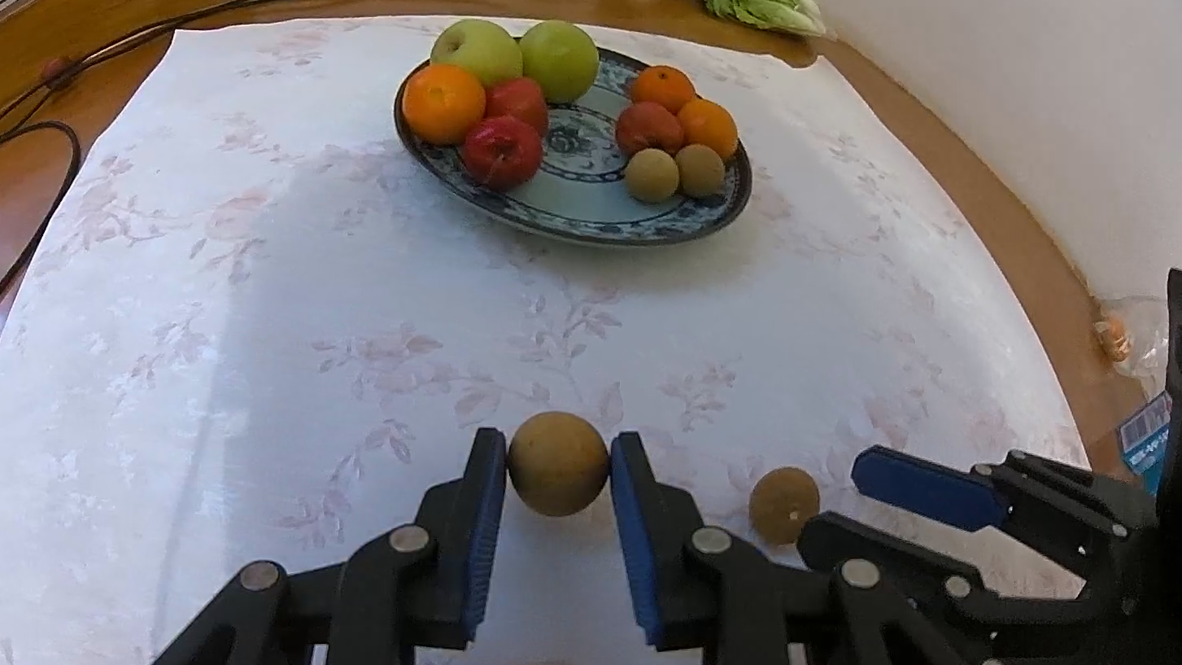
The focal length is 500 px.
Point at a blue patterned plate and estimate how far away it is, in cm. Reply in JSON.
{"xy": [575, 199], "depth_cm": 20.9}
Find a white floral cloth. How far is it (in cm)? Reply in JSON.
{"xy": [263, 330], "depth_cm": 14.8}
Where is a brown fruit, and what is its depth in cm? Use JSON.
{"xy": [557, 459], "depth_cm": 11.5}
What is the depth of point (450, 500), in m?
0.093
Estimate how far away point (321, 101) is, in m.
0.227
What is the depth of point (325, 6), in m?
0.320
